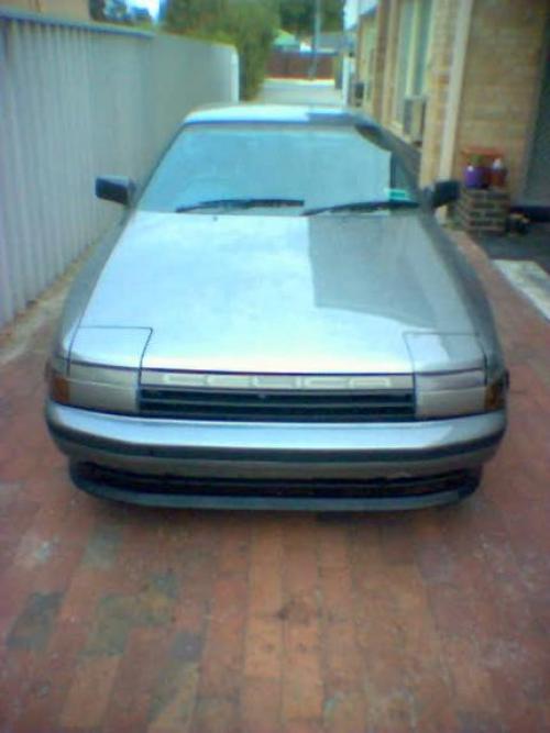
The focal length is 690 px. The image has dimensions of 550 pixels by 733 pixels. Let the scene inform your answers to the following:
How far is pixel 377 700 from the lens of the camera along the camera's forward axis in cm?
215

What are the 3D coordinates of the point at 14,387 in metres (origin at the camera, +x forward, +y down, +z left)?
(4.04, 0.12, 1.52)

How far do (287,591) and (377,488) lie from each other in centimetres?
51

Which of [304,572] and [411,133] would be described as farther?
[411,133]

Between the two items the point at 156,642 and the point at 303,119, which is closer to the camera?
the point at 156,642

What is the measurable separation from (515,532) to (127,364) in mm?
1749

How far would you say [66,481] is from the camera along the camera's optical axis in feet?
10.4

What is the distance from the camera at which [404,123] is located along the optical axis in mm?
12039

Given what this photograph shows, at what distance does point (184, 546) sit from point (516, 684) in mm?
1308

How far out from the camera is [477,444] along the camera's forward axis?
8.33 feet

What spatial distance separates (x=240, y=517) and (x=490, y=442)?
3.56 feet

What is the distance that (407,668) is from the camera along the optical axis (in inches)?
88.8

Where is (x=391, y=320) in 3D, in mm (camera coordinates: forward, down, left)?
(2662, -179, -449)

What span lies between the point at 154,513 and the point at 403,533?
1.06m

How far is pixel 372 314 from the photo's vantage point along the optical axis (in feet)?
8.84

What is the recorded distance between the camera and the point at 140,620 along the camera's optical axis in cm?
242

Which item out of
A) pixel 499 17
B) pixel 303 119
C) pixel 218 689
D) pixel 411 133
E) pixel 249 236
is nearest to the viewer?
pixel 218 689

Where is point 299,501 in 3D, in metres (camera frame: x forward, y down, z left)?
(2.60, 0.51, -0.09)

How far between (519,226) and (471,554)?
566 centimetres

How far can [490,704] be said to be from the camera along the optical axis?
2139mm

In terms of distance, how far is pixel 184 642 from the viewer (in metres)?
2.34

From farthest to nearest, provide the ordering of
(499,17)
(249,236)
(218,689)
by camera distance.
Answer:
(499,17)
(249,236)
(218,689)

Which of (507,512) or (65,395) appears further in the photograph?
(507,512)
